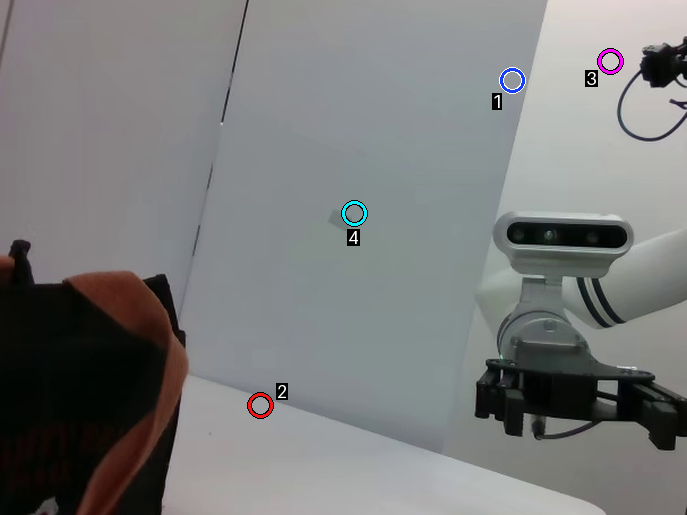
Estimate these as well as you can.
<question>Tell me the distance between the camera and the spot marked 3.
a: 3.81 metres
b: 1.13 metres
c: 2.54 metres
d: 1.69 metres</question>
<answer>c</answer>
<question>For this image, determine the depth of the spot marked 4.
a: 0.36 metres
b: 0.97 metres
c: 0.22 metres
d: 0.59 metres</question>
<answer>b</answer>
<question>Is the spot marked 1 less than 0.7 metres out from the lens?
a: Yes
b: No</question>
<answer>b</answer>
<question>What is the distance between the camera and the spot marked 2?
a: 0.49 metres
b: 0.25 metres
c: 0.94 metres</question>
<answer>c</answer>
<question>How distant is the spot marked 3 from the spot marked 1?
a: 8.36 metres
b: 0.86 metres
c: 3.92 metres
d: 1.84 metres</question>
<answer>d</answer>
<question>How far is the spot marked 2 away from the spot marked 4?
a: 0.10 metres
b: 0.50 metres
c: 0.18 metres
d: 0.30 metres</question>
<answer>d</answer>
